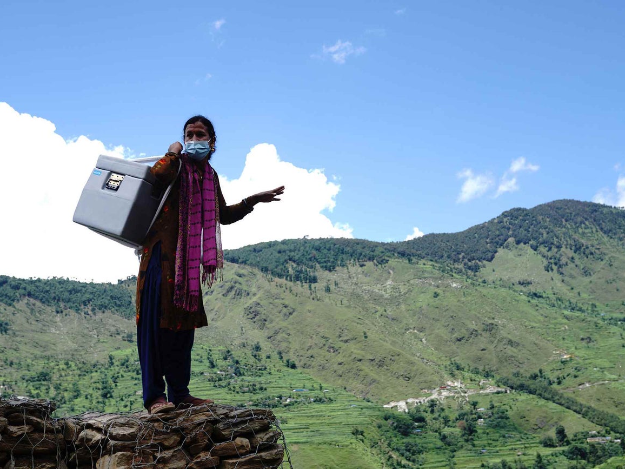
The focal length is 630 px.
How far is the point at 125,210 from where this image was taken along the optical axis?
4.38 m

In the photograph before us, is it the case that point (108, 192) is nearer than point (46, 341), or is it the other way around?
point (108, 192)

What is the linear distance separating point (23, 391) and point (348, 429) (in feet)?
103

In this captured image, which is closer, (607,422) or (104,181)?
(104,181)

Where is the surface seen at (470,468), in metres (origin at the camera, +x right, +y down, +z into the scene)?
(15.13, 22.39, 60.06)

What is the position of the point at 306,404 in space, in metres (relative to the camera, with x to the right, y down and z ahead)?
(-0.66, 19.87, 73.32)

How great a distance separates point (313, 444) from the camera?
58.9 m

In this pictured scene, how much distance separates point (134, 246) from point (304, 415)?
67053mm

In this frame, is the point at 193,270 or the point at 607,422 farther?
the point at 607,422

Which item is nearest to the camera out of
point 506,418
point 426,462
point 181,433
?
point 181,433

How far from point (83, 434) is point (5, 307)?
8380cm

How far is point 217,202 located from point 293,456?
5346 cm

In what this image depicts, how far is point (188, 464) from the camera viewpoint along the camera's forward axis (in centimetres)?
403

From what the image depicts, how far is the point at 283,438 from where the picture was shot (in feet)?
14.7

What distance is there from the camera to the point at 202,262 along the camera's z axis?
475 centimetres

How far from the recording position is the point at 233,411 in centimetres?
433

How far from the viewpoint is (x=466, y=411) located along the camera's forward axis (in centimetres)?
7589

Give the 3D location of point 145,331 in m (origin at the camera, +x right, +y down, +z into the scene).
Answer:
(-1.21, 0.70, 4.55)

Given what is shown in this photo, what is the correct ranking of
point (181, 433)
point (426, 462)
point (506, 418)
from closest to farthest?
point (181, 433) < point (426, 462) < point (506, 418)

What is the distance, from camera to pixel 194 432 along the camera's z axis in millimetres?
4100

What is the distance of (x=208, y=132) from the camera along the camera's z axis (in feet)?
16.1

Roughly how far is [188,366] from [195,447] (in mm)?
720

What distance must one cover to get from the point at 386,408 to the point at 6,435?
253 ft
